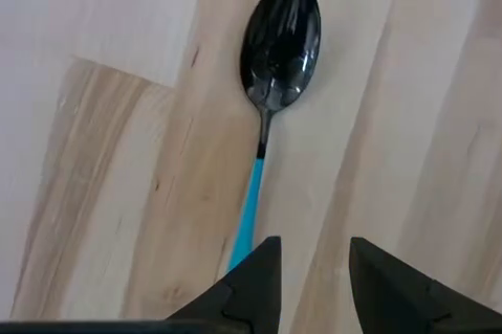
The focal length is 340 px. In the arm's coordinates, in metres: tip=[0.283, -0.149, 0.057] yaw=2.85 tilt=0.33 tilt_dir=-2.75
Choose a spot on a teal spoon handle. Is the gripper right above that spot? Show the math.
Teal spoon handle: pixel (242, 245)
Spot straight below the gripper: (273, 211)
Offset right in the picture: about -0.016 m
Offset up in the picture: about -0.016 m
Picture right, in the arm's axes = (cos(yaw), sin(yaw)) = (cos(2.85), sin(2.85)) = (-0.958, 0.287)
Picture up, in the arm's axes = (-sin(yaw), cos(yaw)) = (-0.287, -0.958)
Move = offset right * picture right + offset up * picture up = -0.016 * (-0.958, 0.287) + (-0.016) * (-0.287, -0.958) = (0.020, 0.011) m
Goal = tip + move = (0.283, -0.149) + (0.020, 0.011) = (0.303, -0.138) m
Distance to move = sqrt(0.020^2 + 0.011^2) = 0.023 m
Lined up (within 0.02 m)? 0.023 >= 0.02, so no
